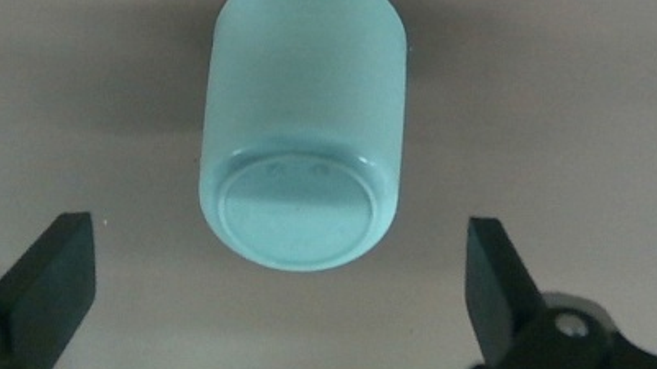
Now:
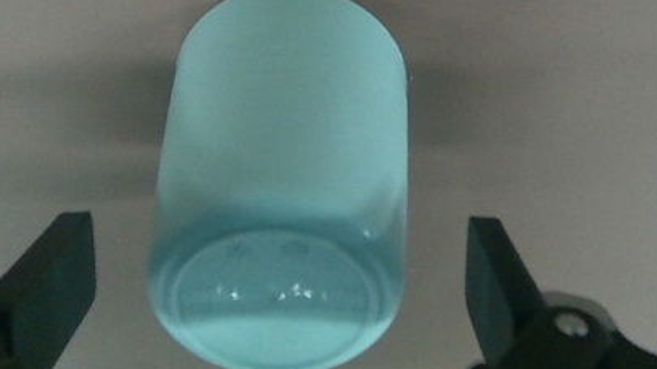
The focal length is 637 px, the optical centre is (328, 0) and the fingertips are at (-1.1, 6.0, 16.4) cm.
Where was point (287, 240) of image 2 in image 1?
[313, 163]
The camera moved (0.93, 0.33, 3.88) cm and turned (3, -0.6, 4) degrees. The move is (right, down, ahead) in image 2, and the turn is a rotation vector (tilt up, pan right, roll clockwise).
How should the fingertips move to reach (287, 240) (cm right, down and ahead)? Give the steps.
Match in image 1: (313, 163)
Lens distortion: small
Corrected for the turn = (313, 163) rotated by (-3, 0.6, -4) degrees = (332, 199)
Shift in x = 332 - 287 = 45 px
Pixels from centre = 332 - 328 = 4 px
Depth = (focal length * move right - pixels from centre * move ahead) / shift = (637 * 0.93 - 4 * 3.88) / 45 = (592.41 - 15.52) / 45 = 576.89 / 45 = 12.8 cm
Right of the camera = (x - centre x) * depth / focal length = (287 - 328) * 12.8 / 637 = -0.8 cm
Down from the camera = (y - centre y) * depth / focal length = (240 - 0) * 12.8 / 637 = 4.8 cm
From the fingertips = (right, down, depth) - fingertips = (-0.8, 4.8, 12.8) - (-1.1, 6.0, 16.4) = (0.3, -1.2, -3.6) cm
Between the fingers? maybe
